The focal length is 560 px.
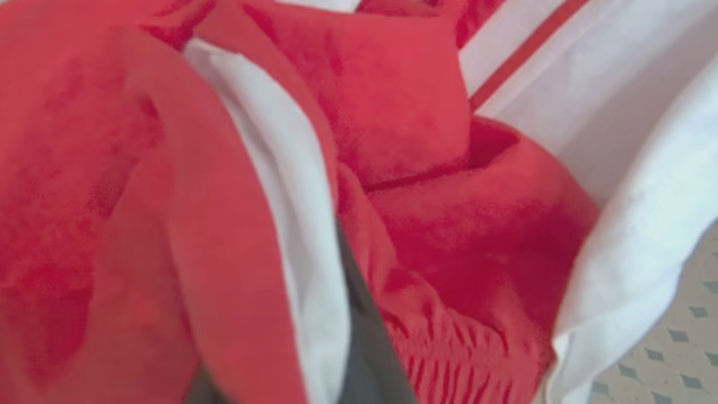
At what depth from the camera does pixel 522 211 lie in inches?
5.61

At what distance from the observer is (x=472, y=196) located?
143 millimetres

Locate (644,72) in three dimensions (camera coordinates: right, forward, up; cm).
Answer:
(6.4, 12.9, 2.9)

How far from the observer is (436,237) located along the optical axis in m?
0.144

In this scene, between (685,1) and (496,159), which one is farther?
(496,159)

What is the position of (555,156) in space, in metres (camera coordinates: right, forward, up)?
(0.051, 0.147, 0.012)

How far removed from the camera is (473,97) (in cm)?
15.3

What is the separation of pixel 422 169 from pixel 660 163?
54mm

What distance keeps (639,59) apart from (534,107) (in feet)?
0.086

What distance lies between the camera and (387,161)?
14.3cm

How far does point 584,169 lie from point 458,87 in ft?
0.124

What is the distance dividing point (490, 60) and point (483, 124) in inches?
0.67

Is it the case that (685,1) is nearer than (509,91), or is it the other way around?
(685,1)

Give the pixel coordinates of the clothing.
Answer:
(43, 198)

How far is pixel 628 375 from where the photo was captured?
0.695 ft

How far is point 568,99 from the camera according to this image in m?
0.140

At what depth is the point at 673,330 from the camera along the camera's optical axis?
0.219 metres
